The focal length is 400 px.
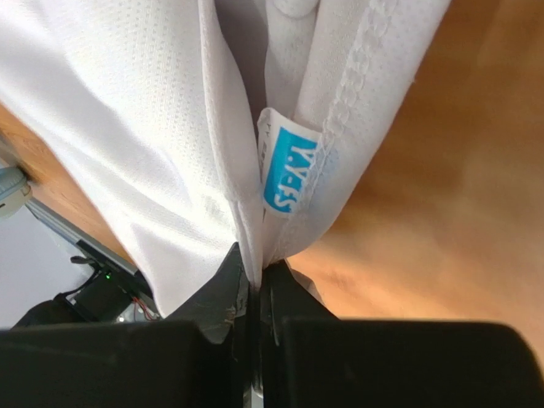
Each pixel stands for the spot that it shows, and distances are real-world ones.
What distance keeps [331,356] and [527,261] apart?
0.110 m

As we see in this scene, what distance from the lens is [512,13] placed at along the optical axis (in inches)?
3.13

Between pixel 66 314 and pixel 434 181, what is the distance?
51.3cm

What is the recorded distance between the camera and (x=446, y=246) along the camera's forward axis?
13.4 centimetres

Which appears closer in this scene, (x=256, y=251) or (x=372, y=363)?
(x=372, y=363)

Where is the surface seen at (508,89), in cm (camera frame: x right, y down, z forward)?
(5.3, -2.6, 8.9)

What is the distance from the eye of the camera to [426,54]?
0.312 ft

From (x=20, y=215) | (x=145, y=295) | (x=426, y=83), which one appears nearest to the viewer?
(x=426, y=83)

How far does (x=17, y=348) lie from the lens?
3.3 centimetres

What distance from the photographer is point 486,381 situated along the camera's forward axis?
0.103ft

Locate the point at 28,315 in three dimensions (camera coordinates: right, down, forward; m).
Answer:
(-0.311, 0.143, 0.492)

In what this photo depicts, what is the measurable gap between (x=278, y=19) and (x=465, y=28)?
47 mm

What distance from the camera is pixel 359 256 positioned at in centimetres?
16.9

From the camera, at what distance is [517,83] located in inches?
3.44

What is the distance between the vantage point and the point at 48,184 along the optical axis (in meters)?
0.472

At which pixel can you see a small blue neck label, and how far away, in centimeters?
[289, 171], 10.9 centimeters

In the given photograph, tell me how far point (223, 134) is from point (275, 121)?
0.66 inches

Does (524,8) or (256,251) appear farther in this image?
(256,251)
